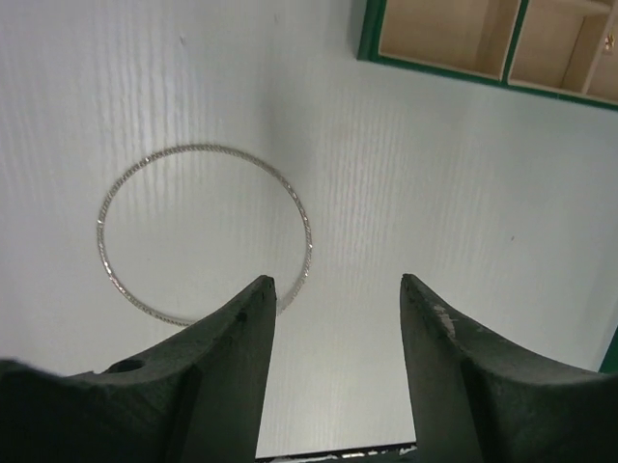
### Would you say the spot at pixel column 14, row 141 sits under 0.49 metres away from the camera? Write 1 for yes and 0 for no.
1

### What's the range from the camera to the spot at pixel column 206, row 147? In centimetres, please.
about 20.8 centimetres

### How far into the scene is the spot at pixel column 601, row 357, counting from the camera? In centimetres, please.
about 30.7 centimetres

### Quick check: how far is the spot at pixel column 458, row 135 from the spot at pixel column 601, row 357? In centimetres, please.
about 22.7 centimetres

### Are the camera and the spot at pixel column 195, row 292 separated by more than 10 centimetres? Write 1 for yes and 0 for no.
1

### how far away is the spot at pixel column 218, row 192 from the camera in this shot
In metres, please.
about 0.219 metres

